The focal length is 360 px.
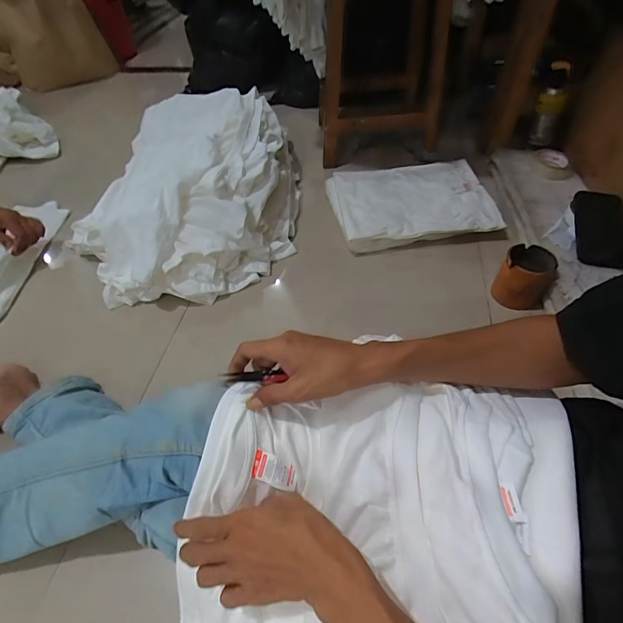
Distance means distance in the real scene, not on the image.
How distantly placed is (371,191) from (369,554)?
0.77 m

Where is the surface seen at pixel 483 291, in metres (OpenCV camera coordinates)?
(0.348, -0.040, 0.739)

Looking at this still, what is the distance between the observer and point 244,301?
2.494 feet

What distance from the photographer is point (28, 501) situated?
0.43 meters

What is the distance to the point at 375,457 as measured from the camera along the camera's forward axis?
0.35 metres

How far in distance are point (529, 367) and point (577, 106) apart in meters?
0.98

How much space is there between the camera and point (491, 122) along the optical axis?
113.2 centimetres

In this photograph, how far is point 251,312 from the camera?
0.75 metres

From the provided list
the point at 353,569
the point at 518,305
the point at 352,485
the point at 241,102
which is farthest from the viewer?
the point at 241,102

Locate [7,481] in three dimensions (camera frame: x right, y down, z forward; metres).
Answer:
(-0.370, 0.207, 0.444)

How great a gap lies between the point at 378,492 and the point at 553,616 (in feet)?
0.47

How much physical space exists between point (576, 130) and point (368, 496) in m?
1.03

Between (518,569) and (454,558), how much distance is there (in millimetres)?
44

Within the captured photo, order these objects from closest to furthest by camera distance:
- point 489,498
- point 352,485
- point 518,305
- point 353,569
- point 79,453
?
1. point 353,569
2. point 489,498
3. point 352,485
4. point 79,453
5. point 518,305

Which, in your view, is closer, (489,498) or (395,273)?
(489,498)

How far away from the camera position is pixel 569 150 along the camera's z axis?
89.8 centimetres

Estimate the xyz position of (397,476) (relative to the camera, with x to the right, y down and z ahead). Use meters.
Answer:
(0.082, 0.158, 0.347)

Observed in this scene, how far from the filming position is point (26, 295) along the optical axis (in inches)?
31.44

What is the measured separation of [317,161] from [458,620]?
1077 mm

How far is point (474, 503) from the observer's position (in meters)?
0.30

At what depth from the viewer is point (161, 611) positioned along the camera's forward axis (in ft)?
1.42

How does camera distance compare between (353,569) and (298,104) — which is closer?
(353,569)
